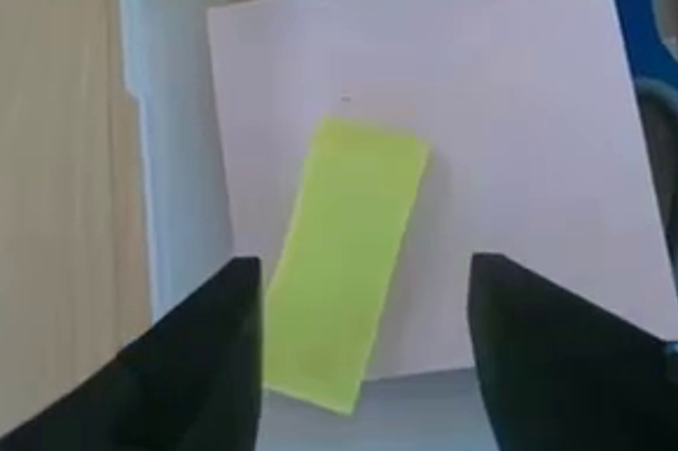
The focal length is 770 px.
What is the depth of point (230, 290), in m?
0.092
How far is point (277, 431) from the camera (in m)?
0.147
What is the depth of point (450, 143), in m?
0.133
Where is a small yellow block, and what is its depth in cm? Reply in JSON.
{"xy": [347, 262], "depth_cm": 13.1}
